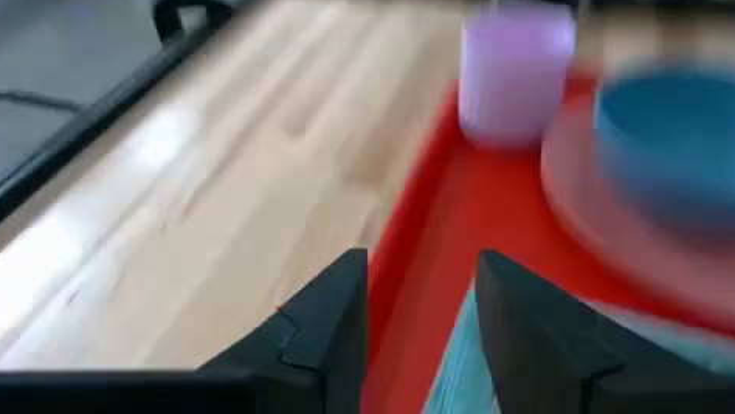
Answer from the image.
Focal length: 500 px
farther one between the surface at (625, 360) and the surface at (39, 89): the surface at (39, 89)
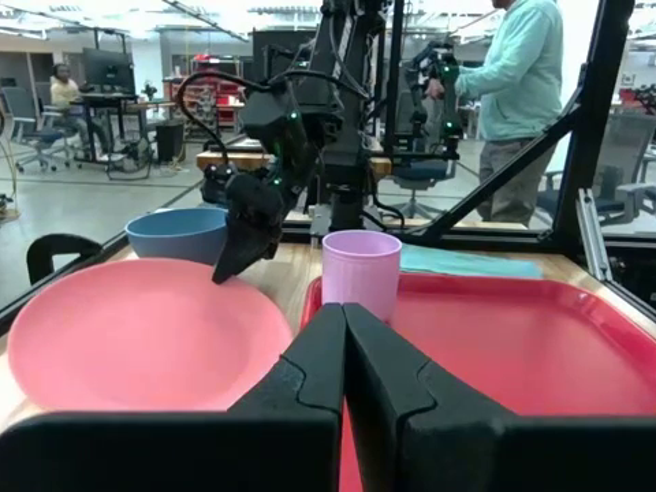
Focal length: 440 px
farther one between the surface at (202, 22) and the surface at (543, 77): the surface at (202, 22)
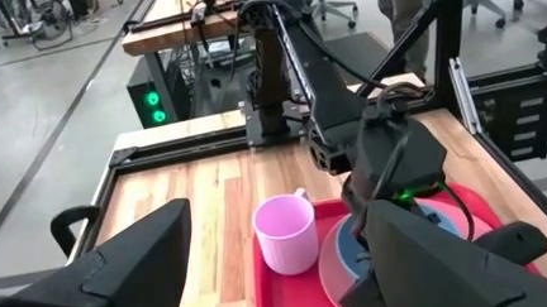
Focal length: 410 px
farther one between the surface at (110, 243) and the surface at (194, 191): the surface at (194, 191)
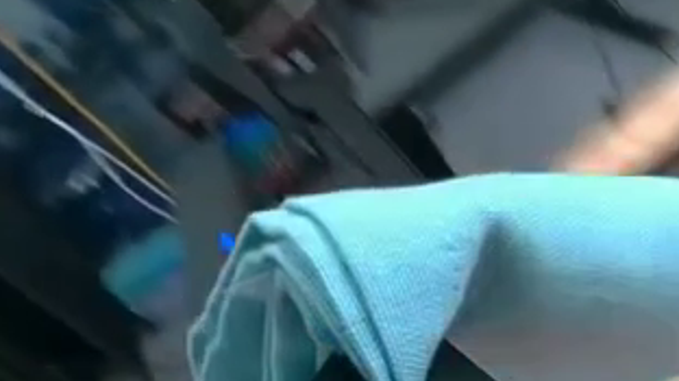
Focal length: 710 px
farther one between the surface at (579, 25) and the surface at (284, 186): the surface at (579, 25)
